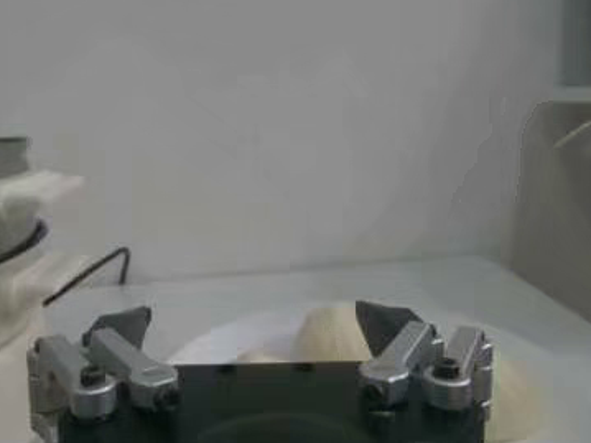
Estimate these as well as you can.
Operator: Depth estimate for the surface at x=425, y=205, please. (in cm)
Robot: 78.1 cm
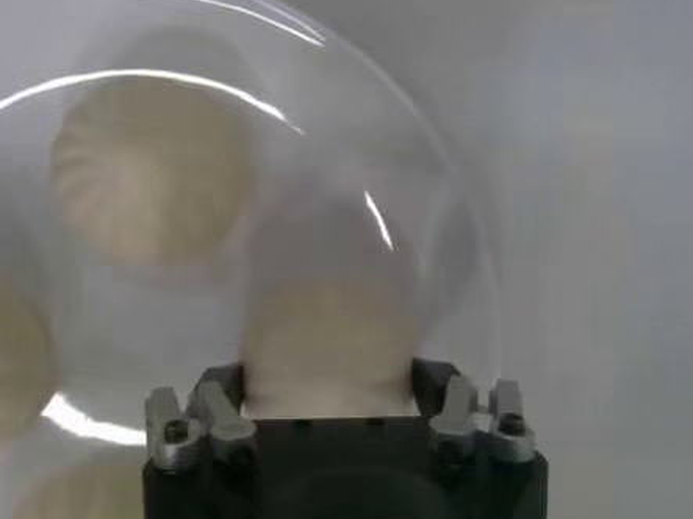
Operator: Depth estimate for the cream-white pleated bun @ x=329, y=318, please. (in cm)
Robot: 23.3 cm
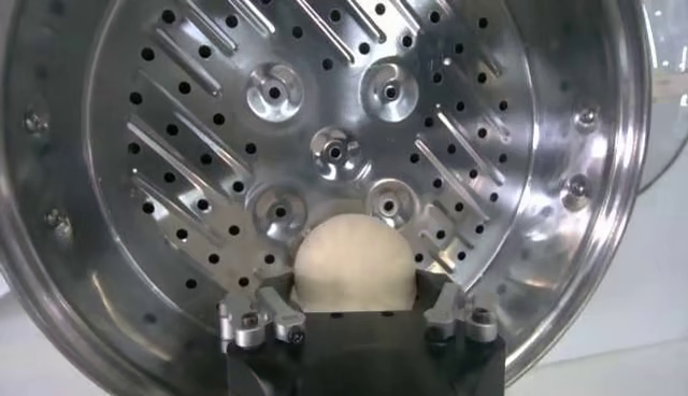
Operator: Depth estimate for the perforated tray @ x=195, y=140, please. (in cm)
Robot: 20.8 cm
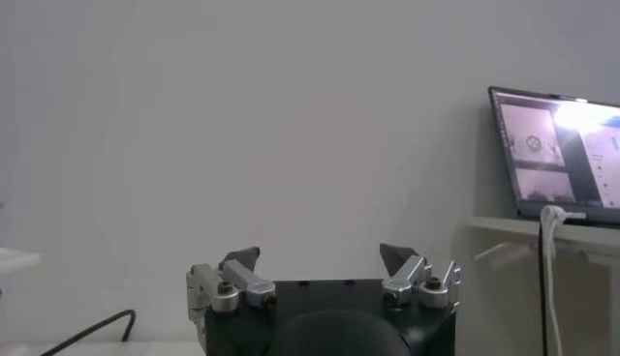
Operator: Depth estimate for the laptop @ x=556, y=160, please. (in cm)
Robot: 61.4 cm
